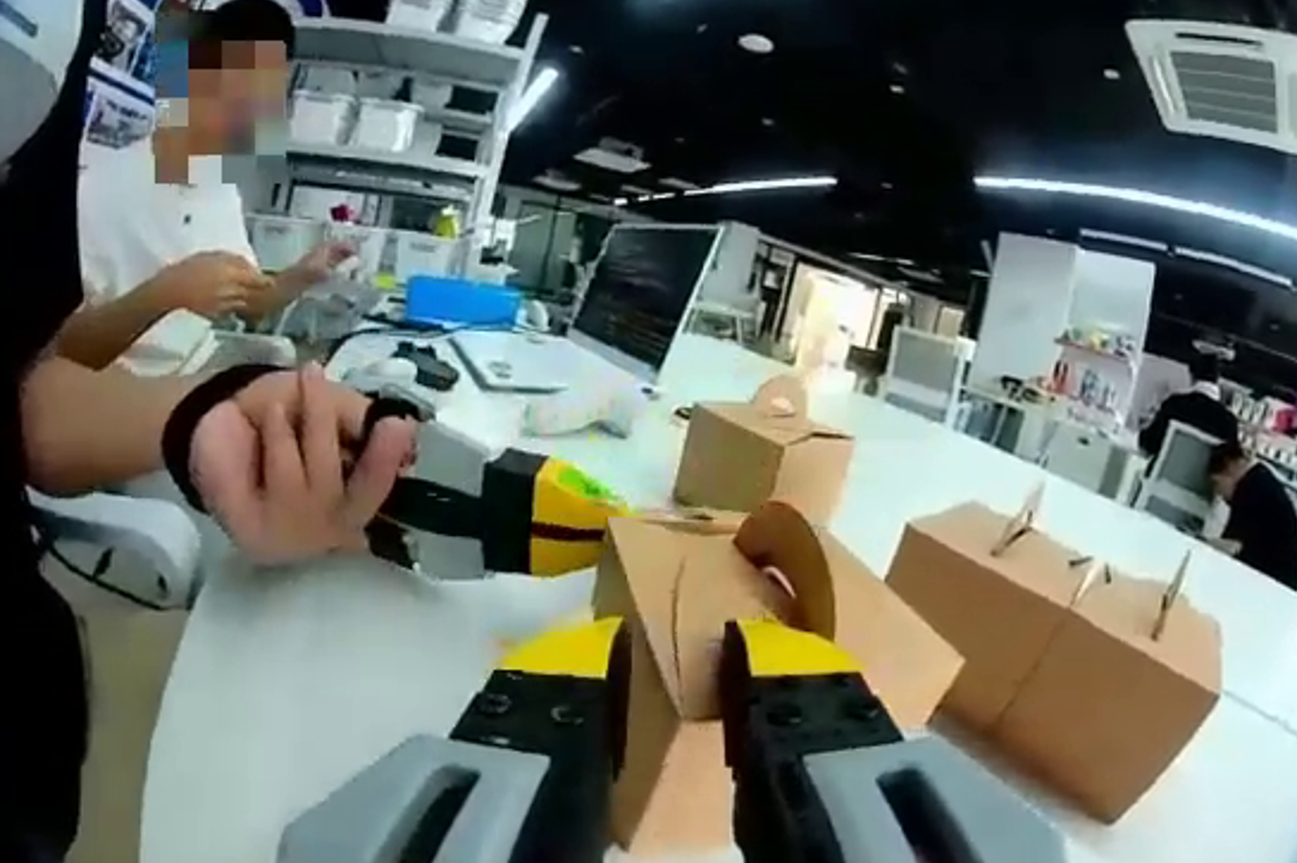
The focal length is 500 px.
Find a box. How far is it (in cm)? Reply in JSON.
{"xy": [752, 454], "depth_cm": 34.2}
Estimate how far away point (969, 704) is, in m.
0.181
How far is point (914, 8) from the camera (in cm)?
183.2
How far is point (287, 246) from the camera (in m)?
1.590
